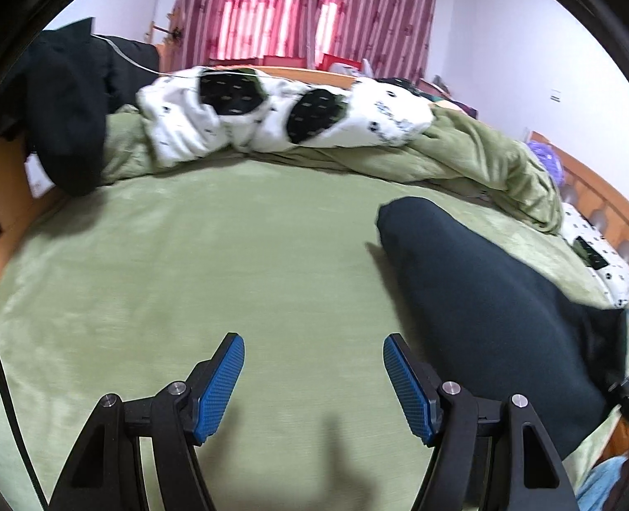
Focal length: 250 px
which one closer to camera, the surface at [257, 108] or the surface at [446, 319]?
The surface at [446, 319].
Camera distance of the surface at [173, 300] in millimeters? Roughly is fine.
Roughly 233 mm.
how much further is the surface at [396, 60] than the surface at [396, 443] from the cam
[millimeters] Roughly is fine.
Roughly 1655 mm.
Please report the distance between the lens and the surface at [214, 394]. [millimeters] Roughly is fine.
Roughly 75 mm.
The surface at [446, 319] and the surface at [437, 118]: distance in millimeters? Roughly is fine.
Roughly 715 mm.
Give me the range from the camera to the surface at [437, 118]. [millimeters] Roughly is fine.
Roughly 642 mm.
